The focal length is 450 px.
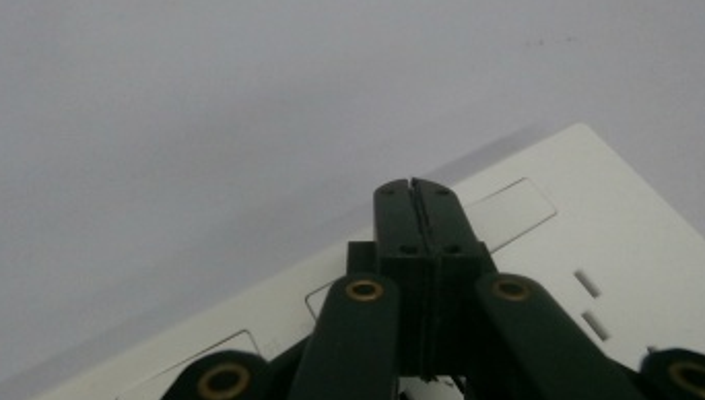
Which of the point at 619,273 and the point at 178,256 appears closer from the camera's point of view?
the point at 619,273

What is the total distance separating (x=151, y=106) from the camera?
0.547 feet

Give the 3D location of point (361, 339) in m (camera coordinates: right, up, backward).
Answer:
(0.001, -0.019, -0.062)

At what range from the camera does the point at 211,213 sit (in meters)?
0.146

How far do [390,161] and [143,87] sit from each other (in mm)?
98

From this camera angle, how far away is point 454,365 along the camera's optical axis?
0.265 feet

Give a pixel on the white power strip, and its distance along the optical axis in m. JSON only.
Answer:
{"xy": [596, 256], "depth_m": 0.119}

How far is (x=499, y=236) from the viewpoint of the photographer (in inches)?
4.70

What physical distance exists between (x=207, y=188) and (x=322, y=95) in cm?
5.7

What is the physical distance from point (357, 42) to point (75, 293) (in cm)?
13.9

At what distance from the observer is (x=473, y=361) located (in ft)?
0.247

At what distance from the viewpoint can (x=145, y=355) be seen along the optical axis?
0.290 feet

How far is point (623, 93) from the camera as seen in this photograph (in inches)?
7.38

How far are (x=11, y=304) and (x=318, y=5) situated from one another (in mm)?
160

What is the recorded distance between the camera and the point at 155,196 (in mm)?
148

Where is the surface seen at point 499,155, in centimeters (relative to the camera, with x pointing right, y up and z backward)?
(5.5, 1.7, -16.6)

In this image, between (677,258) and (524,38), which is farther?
(524,38)

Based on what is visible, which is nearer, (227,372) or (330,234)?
(227,372)
